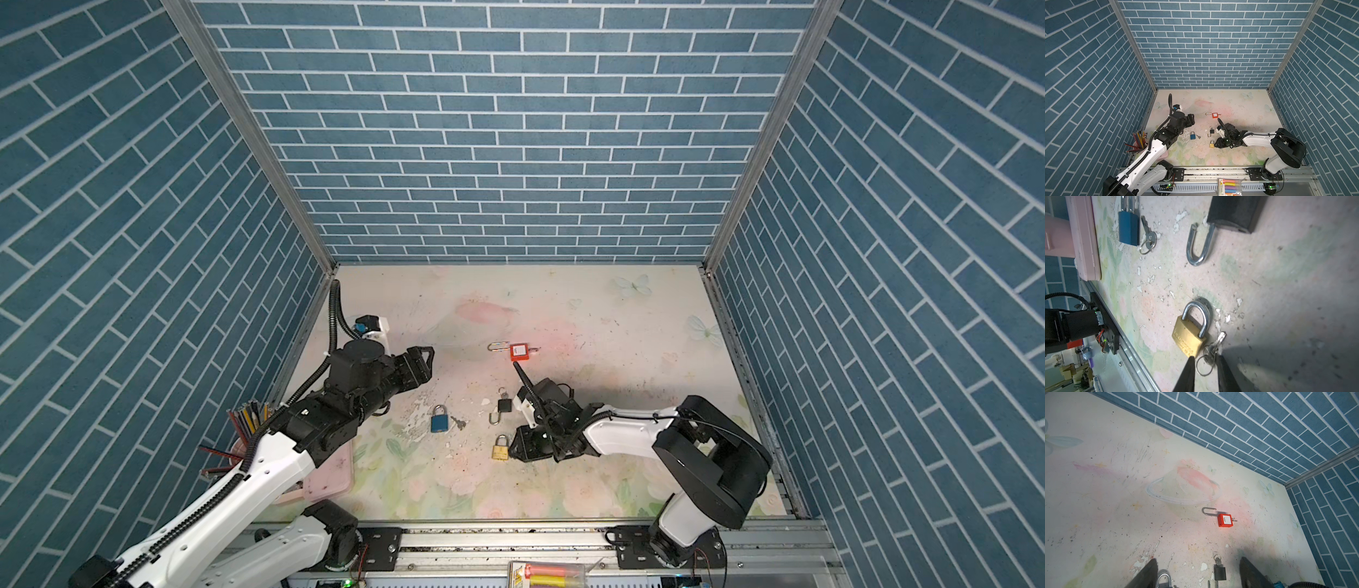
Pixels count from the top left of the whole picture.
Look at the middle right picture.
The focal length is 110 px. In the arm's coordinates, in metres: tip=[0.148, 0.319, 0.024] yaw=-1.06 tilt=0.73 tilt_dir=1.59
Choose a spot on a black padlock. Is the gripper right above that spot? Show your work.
Black padlock: at (1232, 212)
Going straight down, the gripper lands at: (1209, 356)
Gap right in the picture: about 0.023 m
Gap up in the picture: about 0.101 m
Picture right, in the arm's axes = (cos(yaw), sin(yaw)) = (cos(-1.06), sin(-1.06)) = (0.489, -0.872)
Picture up, in the arm's axes = (-sin(yaw), cos(yaw)) = (0.872, 0.489)
Move = gap right * picture right + gap up * picture up = 0.023 * (0.489, -0.872) + 0.101 * (0.872, 0.489) = (0.099, 0.029) m
Target = tip + move = (0.148, 0.319) + (0.099, 0.029) = (0.247, 0.348) m
Length of the move = sqrt(0.099^2 + 0.029^2) = 0.103 m
Lined up (within 0.02 m)? 0.103 >= 0.02, so no
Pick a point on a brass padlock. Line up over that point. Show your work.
Brass padlock: at (1189, 336)
Going straight down, the gripper lands at: (1209, 356)
Gap right in the picture: about -0.016 m
Gap up in the picture: about 0.016 m
Picture right, in the arm's axes = (cos(yaw), sin(yaw)) = (cos(-1.06), sin(-1.06)) = (0.489, -0.872)
Picture up, in the arm's axes = (-sin(yaw), cos(yaw)) = (0.872, 0.489)
Move = gap right * picture right + gap up * picture up = -0.016 * (0.489, -0.872) + 0.016 * (0.872, 0.489) = (0.006, 0.022) m
Target = tip + move = (0.148, 0.319) + (0.006, 0.022) = (0.154, 0.341) m
Length of the move = sqrt(0.006^2 + 0.022^2) = 0.023 m
Lined up already (within 0.02 m)? 0.023 >= 0.02, so no
